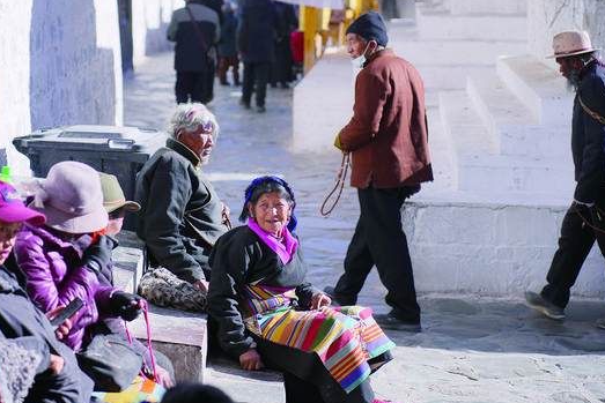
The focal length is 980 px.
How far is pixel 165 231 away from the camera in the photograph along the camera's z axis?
15.8 feet

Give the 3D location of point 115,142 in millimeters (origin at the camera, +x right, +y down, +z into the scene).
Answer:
(-1104, -347, 5709)

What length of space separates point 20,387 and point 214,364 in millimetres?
1726

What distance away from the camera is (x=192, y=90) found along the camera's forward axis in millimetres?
13451

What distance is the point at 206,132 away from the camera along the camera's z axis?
16.4ft

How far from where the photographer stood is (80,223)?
3673 millimetres

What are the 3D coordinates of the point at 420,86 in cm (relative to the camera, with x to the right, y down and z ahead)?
(72, -70, 593)

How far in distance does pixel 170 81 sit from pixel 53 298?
1727 cm

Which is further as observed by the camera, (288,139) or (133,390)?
(288,139)

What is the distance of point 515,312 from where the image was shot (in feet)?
20.6

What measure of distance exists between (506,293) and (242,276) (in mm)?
2778

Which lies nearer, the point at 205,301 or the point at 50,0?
the point at 205,301

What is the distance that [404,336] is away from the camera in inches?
226

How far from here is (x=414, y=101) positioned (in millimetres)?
5903

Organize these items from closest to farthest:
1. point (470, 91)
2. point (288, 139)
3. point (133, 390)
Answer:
point (133, 390) → point (470, 91) → point (288, 139)

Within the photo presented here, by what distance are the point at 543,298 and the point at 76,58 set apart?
495cm

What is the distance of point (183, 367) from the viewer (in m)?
4.27

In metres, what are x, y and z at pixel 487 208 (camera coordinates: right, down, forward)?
(1.23, 0.05, 6.51)

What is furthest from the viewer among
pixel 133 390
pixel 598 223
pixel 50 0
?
pixel 50 0

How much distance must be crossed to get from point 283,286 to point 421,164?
1.72 m

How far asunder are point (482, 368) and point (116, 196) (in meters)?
2.27

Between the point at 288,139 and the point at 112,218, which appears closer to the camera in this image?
the point at 112,218

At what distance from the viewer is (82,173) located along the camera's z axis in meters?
3.71
